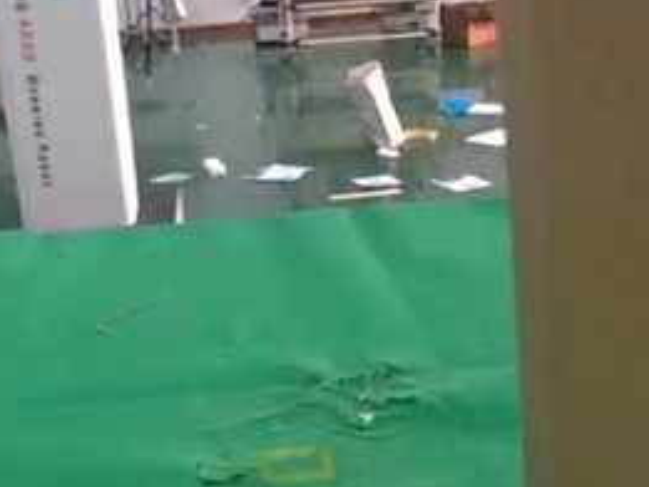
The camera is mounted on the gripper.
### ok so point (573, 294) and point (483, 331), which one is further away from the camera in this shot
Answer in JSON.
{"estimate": "point (483, 331)"}

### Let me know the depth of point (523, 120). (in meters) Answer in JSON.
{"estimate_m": 0.340}

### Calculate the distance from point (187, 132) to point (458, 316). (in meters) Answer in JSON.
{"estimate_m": 3.965}

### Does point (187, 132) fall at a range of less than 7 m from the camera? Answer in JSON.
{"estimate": true}

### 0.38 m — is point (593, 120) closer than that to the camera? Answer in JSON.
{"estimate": true}

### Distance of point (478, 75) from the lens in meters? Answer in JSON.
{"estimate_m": 5.225}

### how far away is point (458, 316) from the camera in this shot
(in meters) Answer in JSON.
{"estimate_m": 0.660}

